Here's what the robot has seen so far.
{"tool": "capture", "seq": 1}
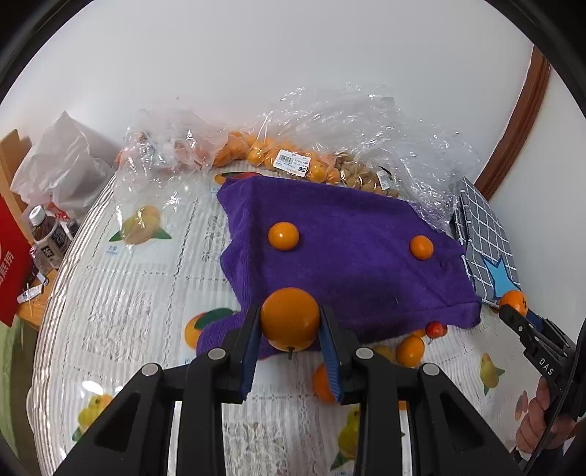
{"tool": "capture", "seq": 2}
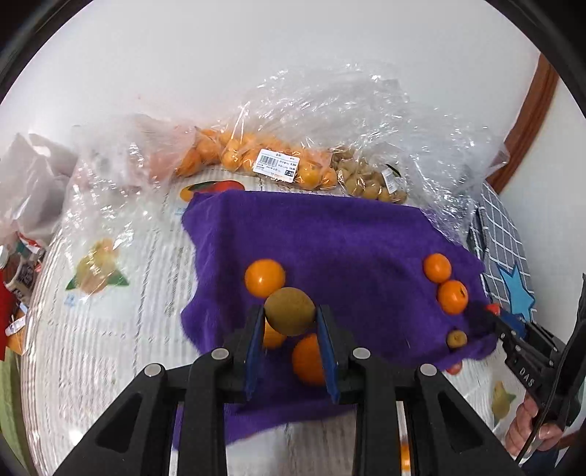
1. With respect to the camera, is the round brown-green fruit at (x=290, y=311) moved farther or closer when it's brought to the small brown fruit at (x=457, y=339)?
Farther
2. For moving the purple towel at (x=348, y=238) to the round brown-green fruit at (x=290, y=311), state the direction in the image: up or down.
Down
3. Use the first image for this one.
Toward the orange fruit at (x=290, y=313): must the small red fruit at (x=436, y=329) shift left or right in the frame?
Left
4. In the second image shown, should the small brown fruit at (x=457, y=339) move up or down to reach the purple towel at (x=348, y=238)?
Up
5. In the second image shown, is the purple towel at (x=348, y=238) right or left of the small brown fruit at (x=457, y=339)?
Left
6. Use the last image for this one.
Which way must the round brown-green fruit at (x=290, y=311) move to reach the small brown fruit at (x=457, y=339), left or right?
Right
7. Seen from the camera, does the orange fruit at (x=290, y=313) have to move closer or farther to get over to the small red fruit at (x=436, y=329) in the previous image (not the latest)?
Farther
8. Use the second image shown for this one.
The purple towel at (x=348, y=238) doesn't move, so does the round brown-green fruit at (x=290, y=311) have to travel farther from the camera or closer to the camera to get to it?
Farther
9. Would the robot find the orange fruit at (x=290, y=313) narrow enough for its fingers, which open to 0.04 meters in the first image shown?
Yes
